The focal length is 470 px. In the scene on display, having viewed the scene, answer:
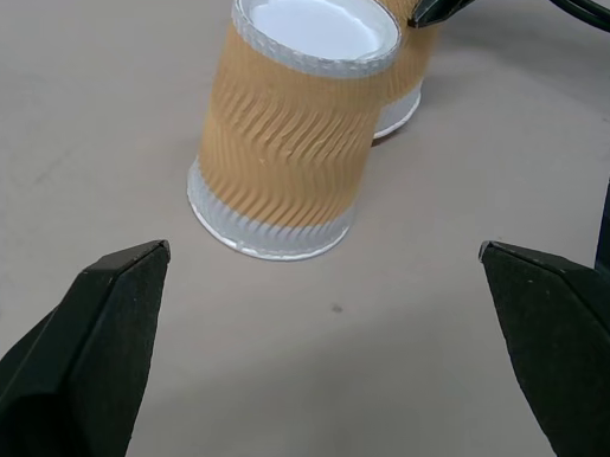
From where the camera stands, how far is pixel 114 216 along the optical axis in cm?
17.7

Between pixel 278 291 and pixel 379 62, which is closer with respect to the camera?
pixel 379 62

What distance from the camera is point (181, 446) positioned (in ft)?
0.426

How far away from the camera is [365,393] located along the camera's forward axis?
0.153m

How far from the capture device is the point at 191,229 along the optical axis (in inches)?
7.11

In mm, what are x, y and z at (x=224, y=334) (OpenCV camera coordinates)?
(-27, 36, 157)

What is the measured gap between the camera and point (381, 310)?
17.6cm

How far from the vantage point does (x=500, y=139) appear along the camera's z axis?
0.261 meters

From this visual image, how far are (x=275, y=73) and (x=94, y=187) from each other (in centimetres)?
9.4

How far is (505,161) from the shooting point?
9.85 inches

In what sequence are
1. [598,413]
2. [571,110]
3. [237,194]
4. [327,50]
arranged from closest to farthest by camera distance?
[598,413] → [327,50] → [237,194] → [571,110]

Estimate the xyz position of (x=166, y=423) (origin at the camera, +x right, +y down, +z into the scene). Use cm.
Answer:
(-4.0, 5.6, 13.3)

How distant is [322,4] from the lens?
0.149 metres

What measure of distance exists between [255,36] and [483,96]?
19.7 cm

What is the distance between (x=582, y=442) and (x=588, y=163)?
0.237 meters

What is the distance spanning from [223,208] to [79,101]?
9.4 cm

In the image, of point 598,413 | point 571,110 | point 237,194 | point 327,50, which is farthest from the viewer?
point 571,110

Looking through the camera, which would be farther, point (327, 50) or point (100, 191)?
point (100, 191)

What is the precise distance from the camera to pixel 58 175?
0.182m

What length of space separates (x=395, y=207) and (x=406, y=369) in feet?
0.249

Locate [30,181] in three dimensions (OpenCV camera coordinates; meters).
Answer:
(-0.107, -0.018, 0.177)

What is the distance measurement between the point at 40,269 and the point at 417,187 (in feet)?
0.529

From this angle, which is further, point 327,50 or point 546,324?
point 327,50
